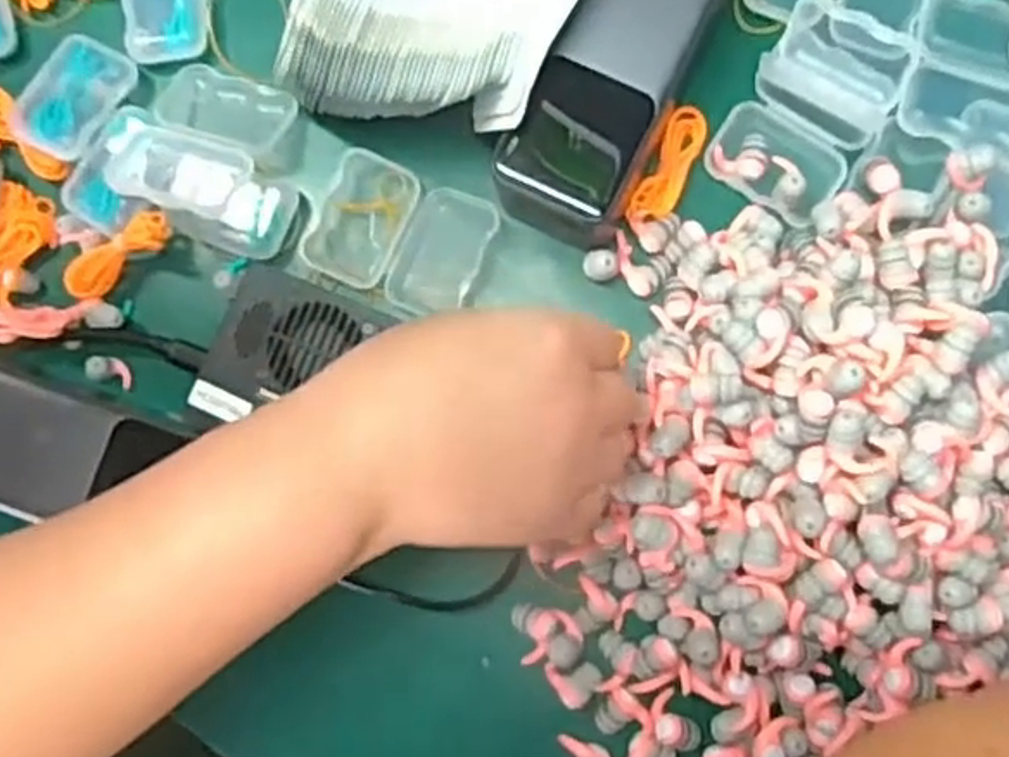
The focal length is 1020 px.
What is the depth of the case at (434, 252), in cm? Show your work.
Opposite edges: (467, 193), (417, 318)
Actual size ≈ 5.8 cm
Apparent size = √((467 − 417)² + (318 − 193)²) = 135 px
Depth = focal length × actual size ÷ apparent size = 1020 × 5.8 ÷ 135 = 43.8 cm
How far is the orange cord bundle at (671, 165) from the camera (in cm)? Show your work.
Opposite edges: (694, 106), (637, 226)
Actual size ≈ 5.7 cm
Apparent size = √((694 − 637)² + (226 − 106)²) = 133 px
Depth = focal length × actual size ÷ apparent size = 1020 × 5.7 ÷ 133 = 43.7 cm
